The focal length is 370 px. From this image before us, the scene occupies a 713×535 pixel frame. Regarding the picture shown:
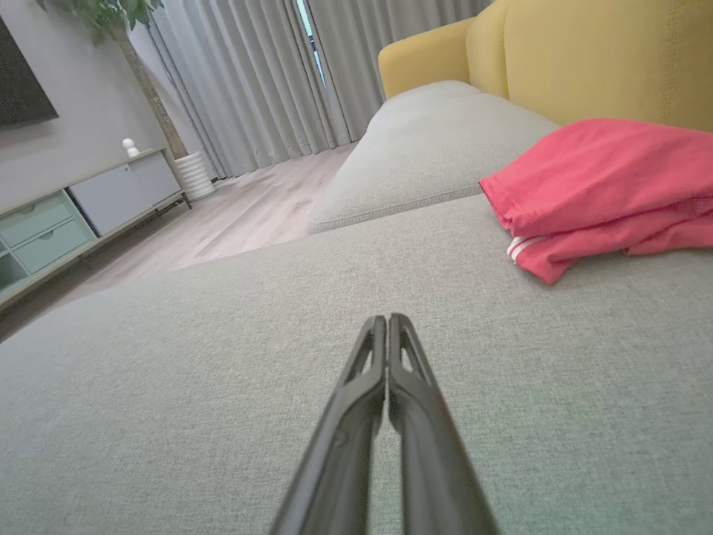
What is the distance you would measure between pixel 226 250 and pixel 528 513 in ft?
6.13

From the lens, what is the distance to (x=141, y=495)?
20.4 centimetres

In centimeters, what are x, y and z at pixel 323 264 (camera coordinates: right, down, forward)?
(-3.3, -0.3, 37.5)

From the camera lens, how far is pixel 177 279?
19.33 inches

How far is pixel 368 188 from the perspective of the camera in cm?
69.3

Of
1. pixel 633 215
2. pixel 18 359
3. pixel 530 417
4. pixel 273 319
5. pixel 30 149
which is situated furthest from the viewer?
pixel 30 149

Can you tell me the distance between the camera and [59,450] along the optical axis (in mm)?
258

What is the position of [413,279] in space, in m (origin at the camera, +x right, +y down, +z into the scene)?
(0.046, 0.009, 0.294)

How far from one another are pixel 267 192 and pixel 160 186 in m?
0.79

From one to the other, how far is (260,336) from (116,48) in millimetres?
3837

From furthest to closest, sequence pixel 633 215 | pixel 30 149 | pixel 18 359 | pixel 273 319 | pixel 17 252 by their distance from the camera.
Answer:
1. pixel 30 149
2. pixel 17 252
3. pixel 18 359
4. pixel 273 319
5. pixel 633 215

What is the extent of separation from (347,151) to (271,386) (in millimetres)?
3198

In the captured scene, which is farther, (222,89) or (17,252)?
(222,89)

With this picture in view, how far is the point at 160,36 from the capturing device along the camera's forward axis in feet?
11.62

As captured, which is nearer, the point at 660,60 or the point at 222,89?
the point at 660,60

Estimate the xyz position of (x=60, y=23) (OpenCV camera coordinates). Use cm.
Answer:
(-206.0, -170.0, 269.9)

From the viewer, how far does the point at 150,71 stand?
11.117 ft

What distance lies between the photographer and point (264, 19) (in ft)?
10.98

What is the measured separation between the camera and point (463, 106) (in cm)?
113.1

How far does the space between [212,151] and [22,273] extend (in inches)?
95.89

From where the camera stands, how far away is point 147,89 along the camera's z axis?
10.055ft

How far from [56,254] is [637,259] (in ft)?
8.18

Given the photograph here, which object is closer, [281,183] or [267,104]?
[281,183]
